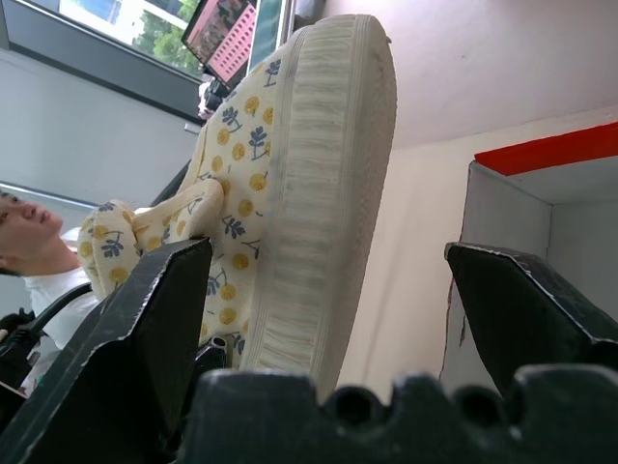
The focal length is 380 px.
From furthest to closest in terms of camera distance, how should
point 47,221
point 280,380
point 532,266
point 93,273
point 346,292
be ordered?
point 47,221
point 93,273
point 346,292
point 532,266
point 280,380

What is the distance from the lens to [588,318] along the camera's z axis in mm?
61

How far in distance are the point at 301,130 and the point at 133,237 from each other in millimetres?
84

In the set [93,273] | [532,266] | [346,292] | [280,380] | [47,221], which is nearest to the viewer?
[280,380]

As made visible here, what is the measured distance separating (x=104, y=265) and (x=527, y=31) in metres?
0.313

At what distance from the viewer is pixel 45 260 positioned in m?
0.895

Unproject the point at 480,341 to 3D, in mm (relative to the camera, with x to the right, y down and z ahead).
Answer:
(40, 25, 87)

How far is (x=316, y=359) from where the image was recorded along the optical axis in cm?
10.3

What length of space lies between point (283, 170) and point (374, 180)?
2.5 cm

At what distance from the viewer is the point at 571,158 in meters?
0.174

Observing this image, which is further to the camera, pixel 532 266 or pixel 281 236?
pixel 281 236

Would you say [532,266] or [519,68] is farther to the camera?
[519,68]

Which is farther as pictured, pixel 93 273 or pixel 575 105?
pixel 575 105

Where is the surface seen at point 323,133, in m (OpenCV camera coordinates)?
(0.005, -0.026, 0.099)

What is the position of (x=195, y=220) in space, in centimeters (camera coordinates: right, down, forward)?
(-3.4, -0.4, 11.8)

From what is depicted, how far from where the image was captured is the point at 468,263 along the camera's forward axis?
0.094m

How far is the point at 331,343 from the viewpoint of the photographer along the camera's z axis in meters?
0.103

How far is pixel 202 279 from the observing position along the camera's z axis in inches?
3.87

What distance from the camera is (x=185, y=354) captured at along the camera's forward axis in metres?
0.076

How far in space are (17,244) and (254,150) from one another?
0.990 m

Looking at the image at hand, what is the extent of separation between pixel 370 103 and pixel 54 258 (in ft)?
3.336

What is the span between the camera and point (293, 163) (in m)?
0.104

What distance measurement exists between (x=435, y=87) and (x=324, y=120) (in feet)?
0.913
